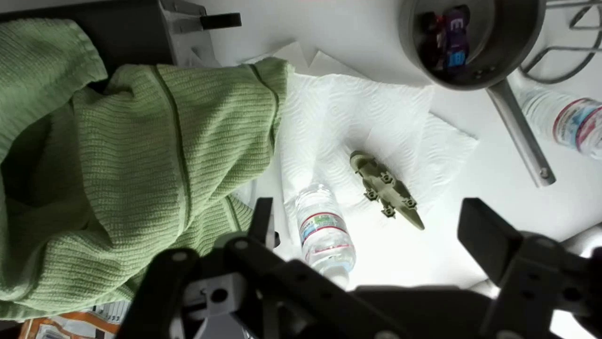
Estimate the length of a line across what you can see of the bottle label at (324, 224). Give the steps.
Actual size ≈ 5.6 cm
Edge pixels: (300, 231), (343, 219)
Apparent size = √((343 - 300)² + (231 - 219)²) = 45 px
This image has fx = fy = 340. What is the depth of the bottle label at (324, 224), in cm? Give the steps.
Distance = focal length · actual size / apparent size = 340 · 5.6 / 45 = 42.3 cm
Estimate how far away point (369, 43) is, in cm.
47.4
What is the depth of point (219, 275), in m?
0.111
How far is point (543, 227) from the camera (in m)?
0.602
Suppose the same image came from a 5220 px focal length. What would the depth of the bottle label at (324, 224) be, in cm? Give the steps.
Distance = focal length · actual size / apparent size = 5220 · 5.6 / 45 = 649.6 cm
